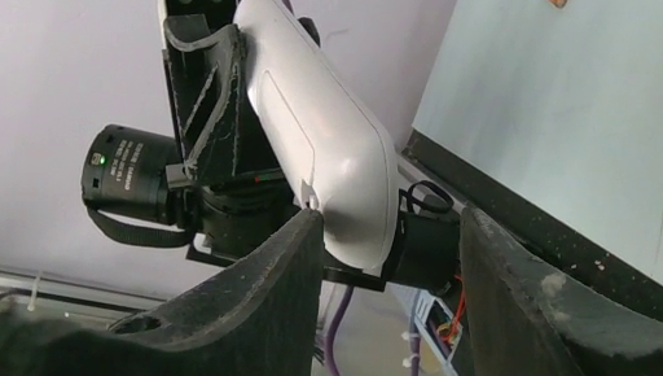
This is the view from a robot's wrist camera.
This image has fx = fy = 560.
Q: Is the point at <191, 60> more distant from the camera than 70 cm? Yes or no?
A: No
Q: Which one is deeper in the image, the point at <455, 318> or the point at <382, 39>? Tell me briefly.
A: Probably the point at <382, 39>.
Q: Is the point at <65, 310> more in the foreground than the point at <629, 346>? Yes or no?
A: No
Q: how far is it the point at <629, 346> to the point at <191, 60>
Tell me briefly.
A: About 25.1 cm, straight-line.
Q: need distance the point at <595, 249> to the point at <11, 52>
Tell me briefly.
A: Approximately 65.0 cm.
